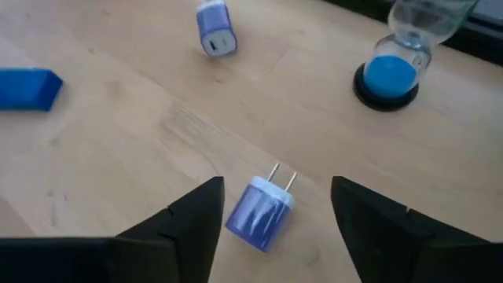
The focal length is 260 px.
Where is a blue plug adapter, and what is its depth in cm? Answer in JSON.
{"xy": [218, 42], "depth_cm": 21.2}
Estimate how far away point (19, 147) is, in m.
0.210
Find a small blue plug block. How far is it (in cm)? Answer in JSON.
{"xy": [30, 86], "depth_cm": 21.5}
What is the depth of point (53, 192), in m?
0.189
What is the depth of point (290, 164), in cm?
17.9
